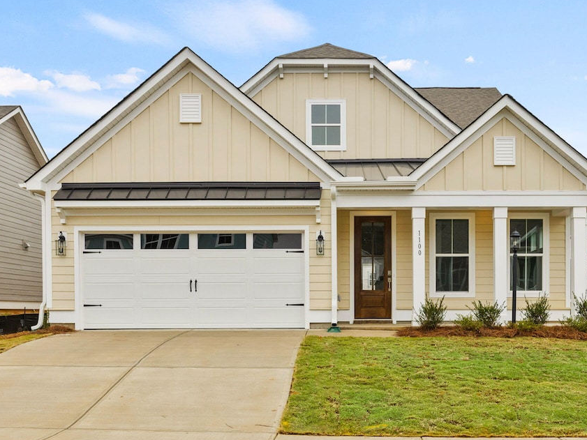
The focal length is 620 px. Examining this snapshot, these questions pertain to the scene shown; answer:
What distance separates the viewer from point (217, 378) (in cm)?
942

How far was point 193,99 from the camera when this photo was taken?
13675 millimetres

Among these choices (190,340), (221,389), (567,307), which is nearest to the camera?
(221,389)

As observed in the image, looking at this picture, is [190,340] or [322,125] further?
[322,125]

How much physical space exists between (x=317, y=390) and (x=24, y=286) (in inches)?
597

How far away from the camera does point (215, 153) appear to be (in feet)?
44.7

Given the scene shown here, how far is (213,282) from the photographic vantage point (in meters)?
13.7

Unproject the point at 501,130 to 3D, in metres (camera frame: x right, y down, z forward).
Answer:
(4.50, -1.95, 13.35)

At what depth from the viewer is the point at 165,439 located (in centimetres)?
700

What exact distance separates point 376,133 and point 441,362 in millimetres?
7568

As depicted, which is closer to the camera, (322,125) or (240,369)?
(240,369)

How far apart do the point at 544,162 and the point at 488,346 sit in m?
4.73

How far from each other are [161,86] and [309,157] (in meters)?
3.57

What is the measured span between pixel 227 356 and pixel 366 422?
12.5 feet

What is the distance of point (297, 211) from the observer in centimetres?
1356

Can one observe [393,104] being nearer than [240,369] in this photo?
No

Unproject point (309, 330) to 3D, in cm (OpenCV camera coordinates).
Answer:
(34, 234, 1318)

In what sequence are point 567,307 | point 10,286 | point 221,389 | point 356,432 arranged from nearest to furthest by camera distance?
point 356,432 → point 221,389 → point 567,307 → point 10,286

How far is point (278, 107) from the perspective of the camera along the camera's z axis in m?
16.2

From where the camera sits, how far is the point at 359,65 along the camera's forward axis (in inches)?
626

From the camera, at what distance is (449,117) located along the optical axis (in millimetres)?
17134

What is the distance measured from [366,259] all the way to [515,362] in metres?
5.53

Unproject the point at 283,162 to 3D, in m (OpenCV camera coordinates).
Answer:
(-0.21, -1.26, 13.60)
